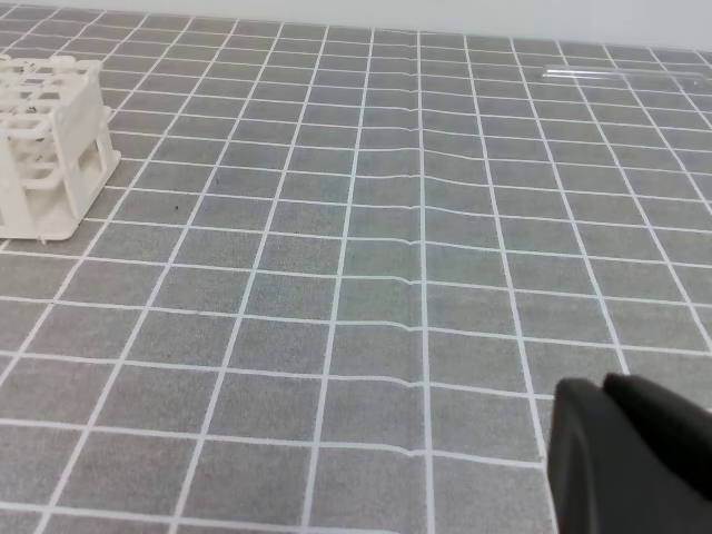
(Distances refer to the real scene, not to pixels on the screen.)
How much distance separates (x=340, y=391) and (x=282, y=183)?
0.19m

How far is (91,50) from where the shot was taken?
62.8 centimetres

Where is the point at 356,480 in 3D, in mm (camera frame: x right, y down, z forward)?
(5, 77, 267)

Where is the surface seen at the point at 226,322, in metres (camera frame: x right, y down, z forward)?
(-0.059, 0.018, 0.338)

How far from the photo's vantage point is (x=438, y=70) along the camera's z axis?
62.5 cm

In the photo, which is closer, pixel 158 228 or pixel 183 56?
pixel 158 228

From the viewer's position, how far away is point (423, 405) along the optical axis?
299 millimetres

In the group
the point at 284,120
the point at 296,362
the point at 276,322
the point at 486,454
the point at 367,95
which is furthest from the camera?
the point at 367,95

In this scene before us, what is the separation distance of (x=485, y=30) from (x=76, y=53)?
15.90 inches

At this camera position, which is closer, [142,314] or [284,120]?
[142,314]

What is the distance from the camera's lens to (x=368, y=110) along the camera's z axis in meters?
0.55

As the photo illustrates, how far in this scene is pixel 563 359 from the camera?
0.33 m

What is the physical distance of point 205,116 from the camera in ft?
1.73

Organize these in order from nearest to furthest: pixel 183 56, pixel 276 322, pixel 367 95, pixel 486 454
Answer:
pixel 486 454
pixel 276 322
pixel 367 95
pixel 183 56

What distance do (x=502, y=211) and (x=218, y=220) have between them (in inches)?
7.03

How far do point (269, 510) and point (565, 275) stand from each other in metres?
0.22

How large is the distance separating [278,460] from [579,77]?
500 millimetres

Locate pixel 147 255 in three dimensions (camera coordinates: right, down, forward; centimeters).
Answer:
(-11.0, -1.7, 38.0)

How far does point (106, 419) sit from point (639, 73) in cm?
57.6

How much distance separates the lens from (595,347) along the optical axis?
0.33m

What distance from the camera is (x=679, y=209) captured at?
443 mm

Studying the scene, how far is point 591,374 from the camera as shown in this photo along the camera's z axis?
318 millimetres

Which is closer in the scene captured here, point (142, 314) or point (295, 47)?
point (142, 314)
